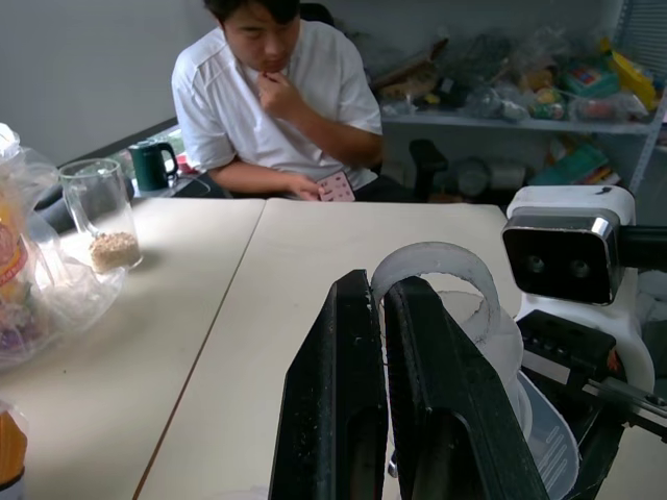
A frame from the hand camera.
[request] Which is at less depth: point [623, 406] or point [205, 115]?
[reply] Point [623, 406]
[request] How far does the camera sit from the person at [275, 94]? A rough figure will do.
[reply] 35 inches
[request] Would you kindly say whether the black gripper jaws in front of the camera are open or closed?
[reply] The gripper jaws are closed together.
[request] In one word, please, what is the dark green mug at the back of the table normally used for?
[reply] Drinking
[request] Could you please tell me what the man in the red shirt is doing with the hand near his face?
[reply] His shirt is white; he's touching his chin.
